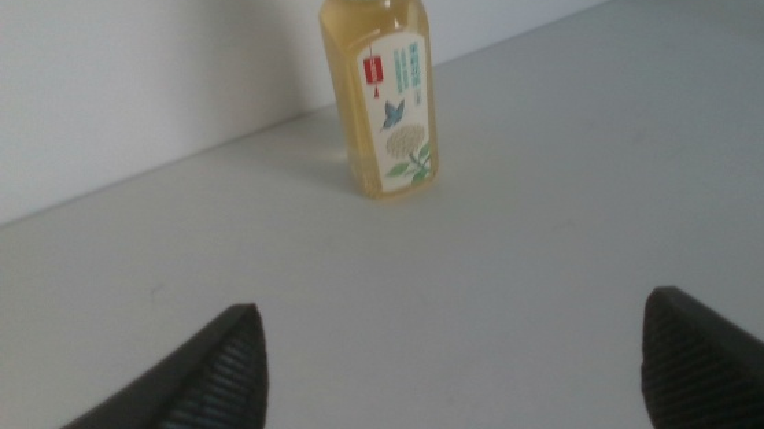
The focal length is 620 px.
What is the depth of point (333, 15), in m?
0.360
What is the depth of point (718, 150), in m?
0.467
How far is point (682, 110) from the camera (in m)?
0.504
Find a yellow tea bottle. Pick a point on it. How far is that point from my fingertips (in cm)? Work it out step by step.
Where the fingertips would meet: at (459, 343), depth ≈ 11.9 cm
Yellow tea bottle: at (373, 17), depth ≈ 35.5 cm
Forward = object depth - fingertip depth = 35.5 - 11.9 = 23.6 cm
Right of the fingertips ≈ -4.1 cm
Down from the fingertips ≈ -12.6 cm
Straight-line distance = √(forward² + right² + down²) = √(23.6² + (-4.1)² + (-12.6)²) = 27.1 cm
